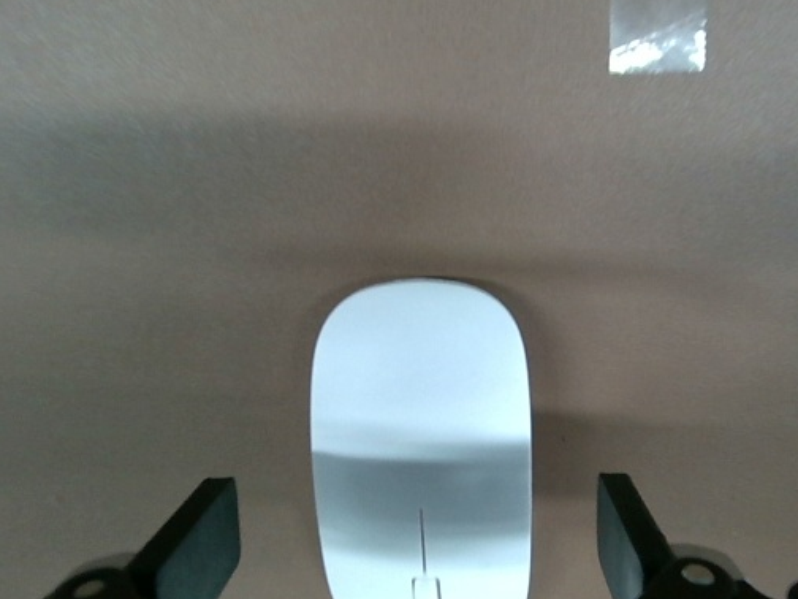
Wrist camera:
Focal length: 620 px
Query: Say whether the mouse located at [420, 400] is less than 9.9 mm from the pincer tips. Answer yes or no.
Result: no
